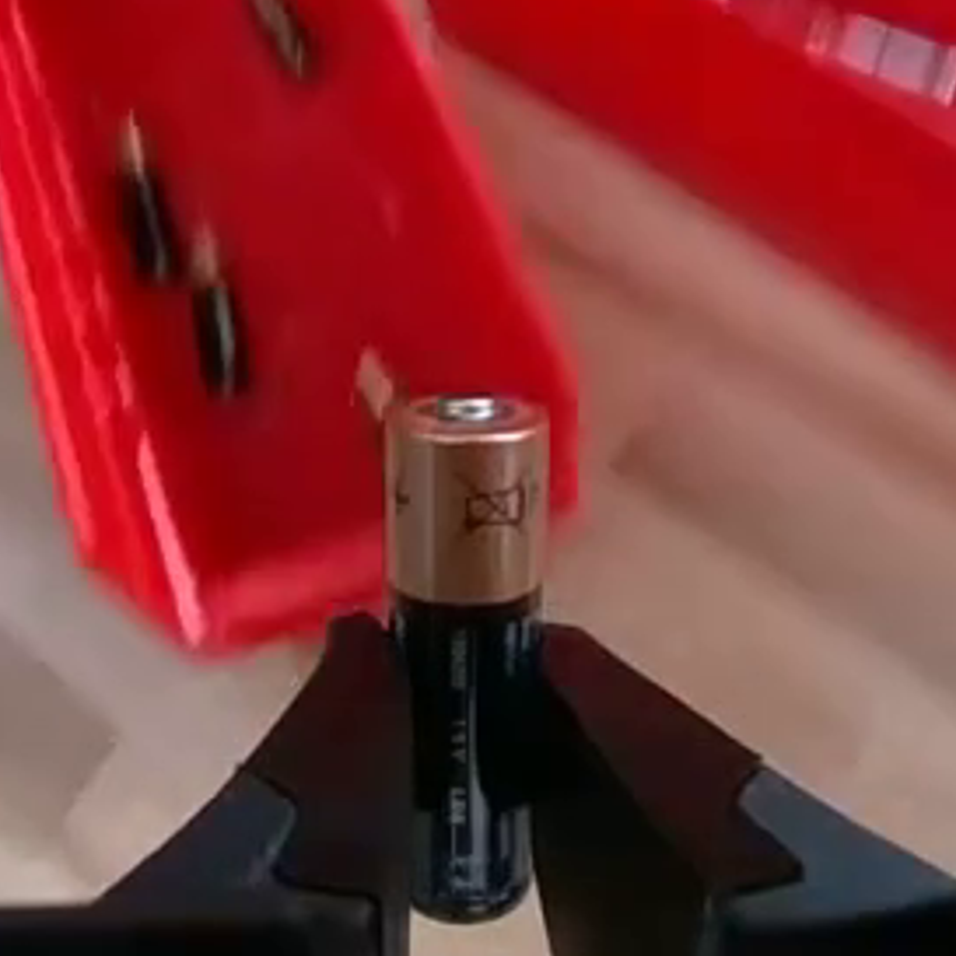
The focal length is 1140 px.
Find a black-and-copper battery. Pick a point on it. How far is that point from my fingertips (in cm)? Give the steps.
Where the fingertips would meet: at (488, 668), depth ~ 10.9 cm
Black-and-copper battery: at (467, 635), depth ~ 9.0 cm
Ahead = object depth - fingertip depth = 9.0 - 10.9 = -1.9 cm
Right of the fingertips ~ -0.3 cm
Down from the fingertips ~ -0.6 cm
Distance = sqrt(ahead**2 + right**2 + down**2) = sqrt((-1.9)**2 + (-0.3)**2 + (-0.6)**2) = 2.0 cm
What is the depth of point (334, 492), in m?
0.319
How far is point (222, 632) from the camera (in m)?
0.268
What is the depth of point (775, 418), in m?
0.313
